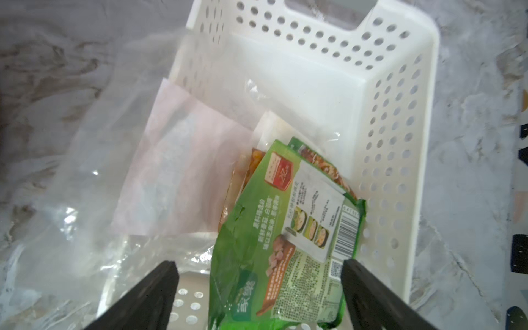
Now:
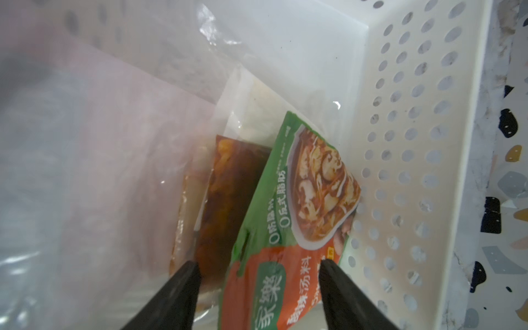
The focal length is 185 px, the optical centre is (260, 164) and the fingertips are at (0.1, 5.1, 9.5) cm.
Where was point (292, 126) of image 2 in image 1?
[295, 145]
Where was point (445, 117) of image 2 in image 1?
[410, 143]
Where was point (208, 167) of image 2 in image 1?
[246, 167]
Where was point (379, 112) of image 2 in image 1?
[372, 141]
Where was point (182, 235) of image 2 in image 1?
[227, 206]
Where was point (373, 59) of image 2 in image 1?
[368, 103]
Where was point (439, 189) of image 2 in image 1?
[406, 194]
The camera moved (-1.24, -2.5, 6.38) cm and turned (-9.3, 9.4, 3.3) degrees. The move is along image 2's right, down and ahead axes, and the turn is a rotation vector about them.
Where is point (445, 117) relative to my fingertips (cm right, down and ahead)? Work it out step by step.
Same point in image 1: (410, 143)
Lens distortion: small
Corrected for the turn = (410, 143) rotated by (9.3, -9.4, -3.3) degrees = (367, 108)
Disparity in x = 367 - 445 = -78 px
Pixels from centre = 367 - 260 = 107 px
Depth = (focal length * move right - pixels from centre * move ahead) / disparity = (185 * (-1.24) - 107 * 6.38) / (-78) = (-229.4 - 682.66) / (-78) = -912.06 / (-78) = 11.7 cm
Right of the camera ≈ 11.8 cm
Down from the camera ≈ -2.8 cm
From the fingertips = (right, down, depth) - fingertips = (11.8, -2.8, 11.7) - (0.1, 5.1, 9.5) = (11.7, -7.9, 2.2) cm
Between the fingers? no
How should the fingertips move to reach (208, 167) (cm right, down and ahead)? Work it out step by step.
Same point in image 1: (246, 167)
Lens distortion: small
Corrected for the turn = (246, 167) rotated by (9.3, -9.4, -3.3) degrees = (214, 138)
Disparity in y = 138 - 167 = -29 px
Pixels from centre = 138 - 164 = -26 px
Depth = (focal length * move down - pixels from centre * move ahead) / disparity = (185 * (-2.5) - (-26) * 6.38) / (-29) = (-462.5 - (-165.88)) / (-29) = -296.62 / (-29) = 10.2 cm
Right of the camera = (x - centre x) * depth / focal length = (208 - 260) * 10.2 / 185 = -2.9 cm
Down from the camera = (y - centre y) * depth / focal length = (167 - 164) * 10.2 / 185 = 0.2 cm
From the fingertips = (right, down, depth) - fingertips = (-2.9, 0.2, 10.2) - (0.1, 5.1, 9.5) = (-3.0, -4.9, 0.7) cm
Between the fingers? no
